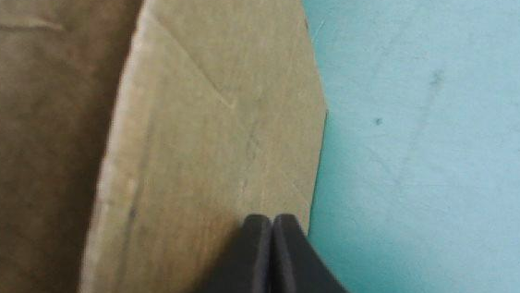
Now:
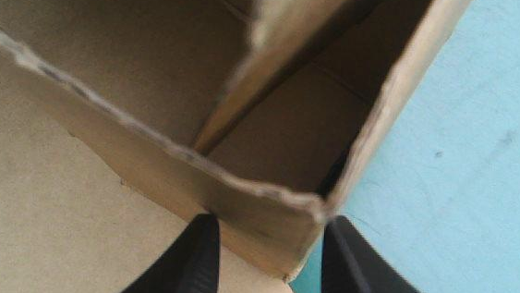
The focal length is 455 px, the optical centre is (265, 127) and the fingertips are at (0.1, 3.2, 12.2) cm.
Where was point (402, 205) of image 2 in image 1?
[364, 183]
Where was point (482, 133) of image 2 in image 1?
[411, 84]
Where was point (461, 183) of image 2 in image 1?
[410, 139]
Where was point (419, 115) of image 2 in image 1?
[348, 92]
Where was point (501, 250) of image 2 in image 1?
[472, 188]
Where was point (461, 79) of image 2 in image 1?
[373, 43]
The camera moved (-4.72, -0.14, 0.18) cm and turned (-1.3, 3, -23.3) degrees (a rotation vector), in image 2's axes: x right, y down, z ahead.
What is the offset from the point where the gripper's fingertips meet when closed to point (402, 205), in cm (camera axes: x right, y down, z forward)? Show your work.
Match in image 1: (364, 183)
Lens distortion: small
Corrected for the turn = (364, 183) rotated by (1.3, -3, 23.3) degrees = (312, 202)
Disparity in x = 312 - 402 = -90 px
Pixels from centre = 312 - 265 = 47 px
Depth = (focal length * move right - pixels from centre * move ahead) / disparity = (455 * (-4.72) - 47 * 0.18) / (-90) = (-2147.6 - 8.46) / (-90) = -2156.06 / (-90) = 24.0 cm
Right of the camera = (x - centre x) * depth / focal length = (402 - 265) * 24.0 / 455 = 7.2 cm
Down from the camera = (y - centre y) * depth / focal length = (205 - 127) * 24.0 / 455 = 4.1 cm
From the fingertips = (right, down, depth) - fingertips = (7.2, 4.1, 24.0) - (0.1, 3.2, 12.2) = (7.1, 0.9, 11.8) cm
Between the fingers? no
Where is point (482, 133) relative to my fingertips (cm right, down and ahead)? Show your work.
Match in image 1: (411, 84)
Lens distortion: small
Corrected for the turn = (411, 84) rotated by (1.3, -3, 23.3) degrees = (393, 130)
Disparity in x = 393 - 482 = -89 px
Pixels from centre = 393 - 265 = 128 px
Depth = (focal length * move right - pixels from centre * move ahead) / disparity = (455 * (-4.72) - 128 * 0.18) / (-89) = (-2147.6 - 23.04) / (-89) = -2170.64 / (-89) = 24.4 cm
Right of the camera = (x - centre x) * depth / focal length = (482 - 265) * 24.4 / 455 = 11.6 cm
Down from the camera = (y - centre y) * depth / focal length = (133 - 127) * 24.4 / 455 = 0.3 cm
From the fingertips = (right, down, depth) - fingertips = (11.6, 0.3, 24.4) - (0.1, 3.2, 12.2) = (11.5, -2.9, 12.2) cm
Between the fingers? no
